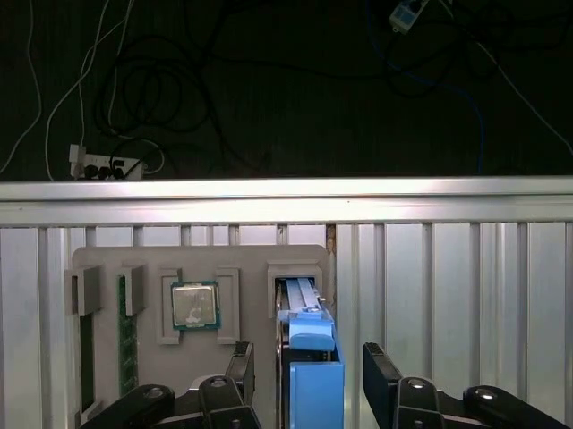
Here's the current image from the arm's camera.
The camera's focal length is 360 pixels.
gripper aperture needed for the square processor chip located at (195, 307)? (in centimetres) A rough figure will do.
4 cm, roughly.

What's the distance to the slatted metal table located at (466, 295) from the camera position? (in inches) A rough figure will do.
The camera is 11 in from the slatted metal table located at (466, 295).

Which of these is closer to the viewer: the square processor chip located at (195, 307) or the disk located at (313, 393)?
It's the disk.

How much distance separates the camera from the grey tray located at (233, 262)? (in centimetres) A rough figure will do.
About 28 cm.

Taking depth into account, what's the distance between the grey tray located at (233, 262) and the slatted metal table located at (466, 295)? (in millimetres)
Roughly 193 mm.

